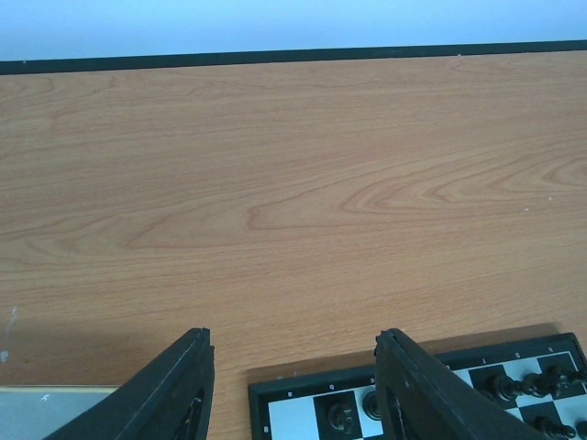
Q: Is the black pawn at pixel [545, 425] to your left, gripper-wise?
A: No.
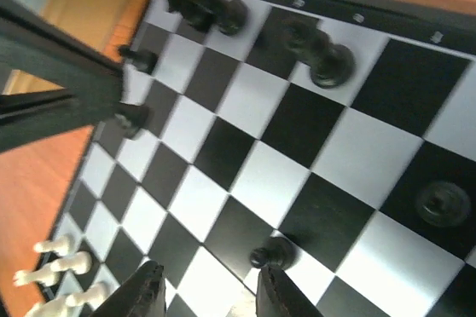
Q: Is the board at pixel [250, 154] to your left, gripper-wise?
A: No.
